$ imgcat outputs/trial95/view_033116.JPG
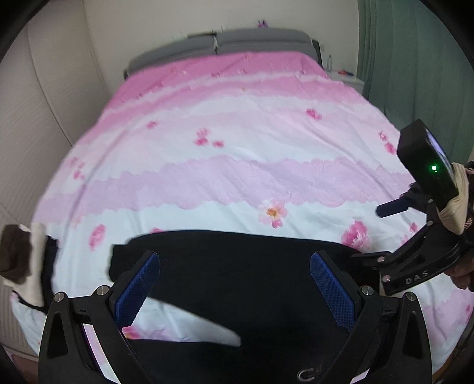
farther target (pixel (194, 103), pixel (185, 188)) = Pixel (194, 103).
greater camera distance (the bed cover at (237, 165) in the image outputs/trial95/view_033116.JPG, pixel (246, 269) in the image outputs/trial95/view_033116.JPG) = The bed cover at (237, 165) in the image outputs/trial95/view_033116.JPG.
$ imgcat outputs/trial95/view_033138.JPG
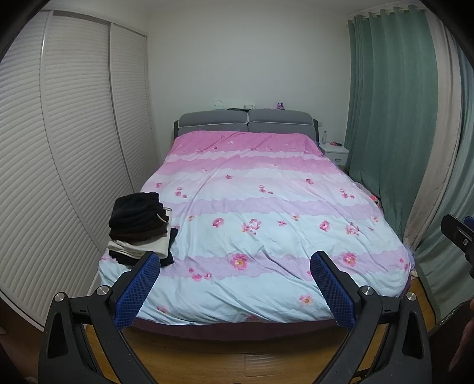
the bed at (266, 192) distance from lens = 1143 millimeters.
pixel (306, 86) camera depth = 2040 millimeters.
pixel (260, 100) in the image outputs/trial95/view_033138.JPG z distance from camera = 2233 millimeters.
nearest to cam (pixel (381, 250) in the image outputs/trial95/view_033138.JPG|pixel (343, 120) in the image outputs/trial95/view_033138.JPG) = Pixel (381, 250) in the image outputs/trial95/view_033138.JPG.
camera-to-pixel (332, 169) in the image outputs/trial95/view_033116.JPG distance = 378 millimeters.
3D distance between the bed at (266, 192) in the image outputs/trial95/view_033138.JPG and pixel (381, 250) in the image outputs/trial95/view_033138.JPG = 796 millimeters.
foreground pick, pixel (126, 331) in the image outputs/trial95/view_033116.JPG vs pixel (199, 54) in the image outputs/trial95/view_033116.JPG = Pixel (126, 331) in the image outputs/trial95/view_033116.JPG.
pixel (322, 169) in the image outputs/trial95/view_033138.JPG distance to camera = 1394 millimeters.
